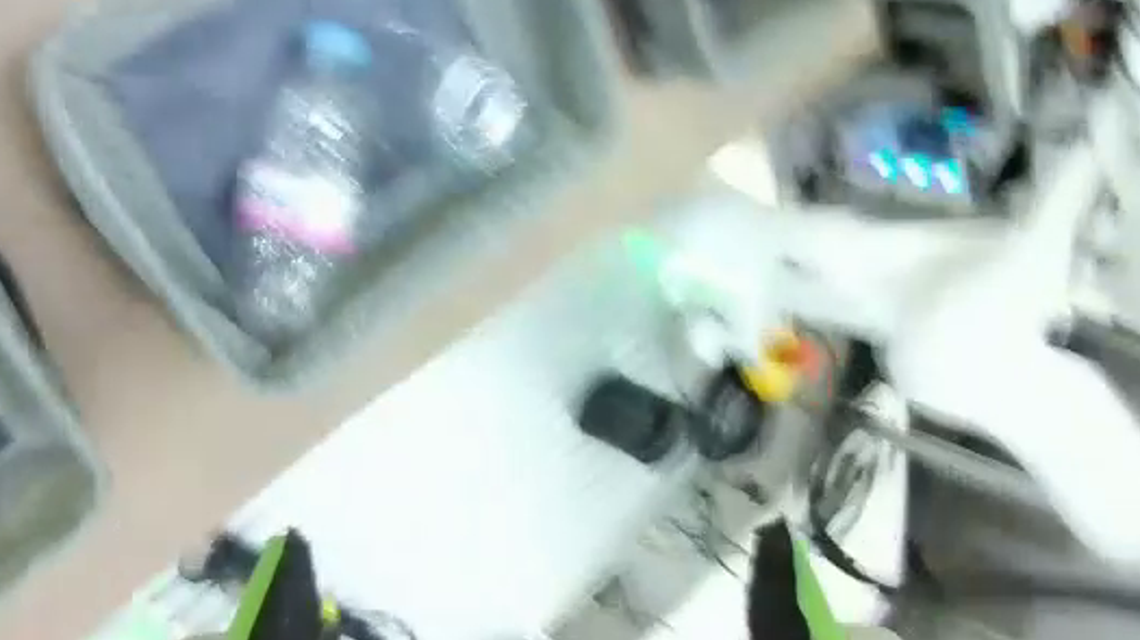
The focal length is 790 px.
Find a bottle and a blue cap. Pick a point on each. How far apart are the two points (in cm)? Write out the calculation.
Bottle: pixel (298, 200), depth ≈ 39.8 cm
Blue cap: pixel (333, 44), depth ≈ 42.4 cm
Offset in the image plane ≈ 9.7 cm
Depth offset = 42.4 − 39.8 = 2.6 cm
Straight-line distance = √(offset in the image plane² + depth offset²) = √(9.7² + 2.6²) = 10.0 cm
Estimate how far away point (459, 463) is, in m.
0.778
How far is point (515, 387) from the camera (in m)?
0.792
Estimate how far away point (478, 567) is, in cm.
83.5
